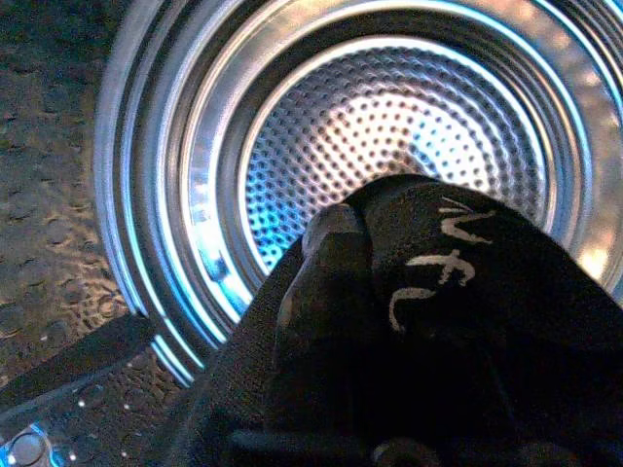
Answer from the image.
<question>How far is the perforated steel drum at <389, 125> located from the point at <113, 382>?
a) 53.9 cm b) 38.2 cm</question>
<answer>b)</answer>
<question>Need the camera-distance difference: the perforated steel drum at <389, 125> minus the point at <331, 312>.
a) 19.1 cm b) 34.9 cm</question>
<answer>b)</answer>
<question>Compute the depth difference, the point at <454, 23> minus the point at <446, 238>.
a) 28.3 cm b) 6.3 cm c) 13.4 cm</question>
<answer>a)</answer>
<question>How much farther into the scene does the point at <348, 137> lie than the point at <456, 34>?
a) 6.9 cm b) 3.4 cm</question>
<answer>a)</answer>
